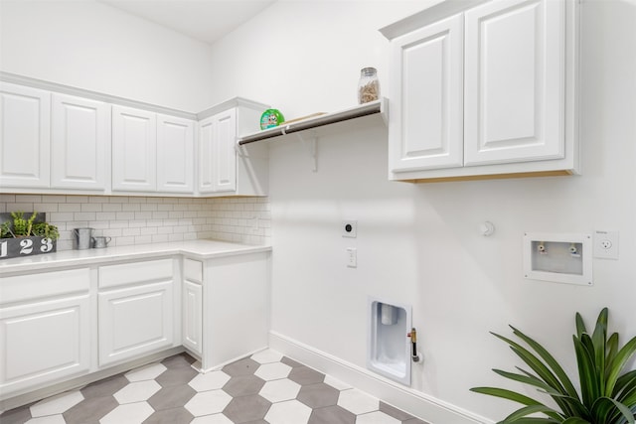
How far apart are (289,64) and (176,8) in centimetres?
125

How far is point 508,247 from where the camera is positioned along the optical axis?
5.30ft

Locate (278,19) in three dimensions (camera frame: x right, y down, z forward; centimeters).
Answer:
(-34, -169, 286)

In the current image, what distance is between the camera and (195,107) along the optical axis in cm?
357

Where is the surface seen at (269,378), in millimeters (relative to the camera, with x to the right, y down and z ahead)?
(-344, 1191, 2332)

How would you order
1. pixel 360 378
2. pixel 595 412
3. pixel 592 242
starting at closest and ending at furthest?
pixel 595 412 < pixel 592 242 < pixel 360 378

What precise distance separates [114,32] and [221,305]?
265 cm

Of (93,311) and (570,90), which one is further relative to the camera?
(93,311)

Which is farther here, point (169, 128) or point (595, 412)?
point (169, 128)

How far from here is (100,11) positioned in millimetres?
2902

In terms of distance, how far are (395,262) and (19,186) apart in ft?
8.45

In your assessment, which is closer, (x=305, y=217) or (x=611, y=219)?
(x=611, y=219)

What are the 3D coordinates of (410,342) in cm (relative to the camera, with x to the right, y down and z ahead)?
(55, 77, 194)

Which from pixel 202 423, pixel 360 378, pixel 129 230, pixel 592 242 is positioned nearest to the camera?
pixel 592 242

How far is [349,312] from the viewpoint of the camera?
7.55 feet

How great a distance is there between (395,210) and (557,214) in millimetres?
829

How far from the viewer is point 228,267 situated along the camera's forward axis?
2.57 metres

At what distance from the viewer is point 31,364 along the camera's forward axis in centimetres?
203

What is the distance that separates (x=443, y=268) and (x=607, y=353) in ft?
2.42

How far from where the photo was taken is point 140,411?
195cm

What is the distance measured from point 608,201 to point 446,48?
945 mm

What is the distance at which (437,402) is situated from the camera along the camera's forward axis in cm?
184

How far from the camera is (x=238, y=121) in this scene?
8.89 ft
